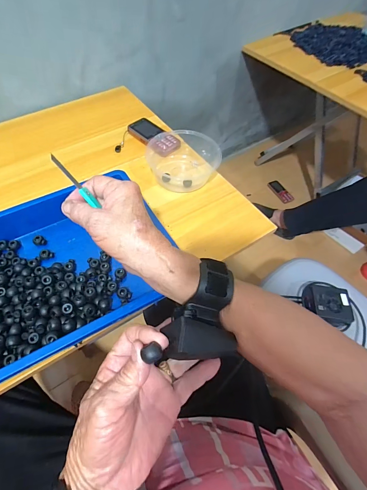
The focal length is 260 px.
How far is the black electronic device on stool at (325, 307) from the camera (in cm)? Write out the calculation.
Edge pixels: (304, 287), (354, 320)
Physical size across the view: about 13.2 cm
Apparent size = sqrt((354 - 304)^2 + (320 - 287)^2) = 60 px
Distance from the camera = focal length * physical size / apparent size = 260 * 13.2 / 60 = 57.2 cm
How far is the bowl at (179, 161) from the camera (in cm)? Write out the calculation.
Edge pixels: (145, 158), (222, 158)
Physical size across the view: about 15.9 cm
Apparent size = 222 - 145 = 77 px
Distance from the camera = focal length * physical size / apparent size = 260 * 15.9 / 77 = 53.7 cm
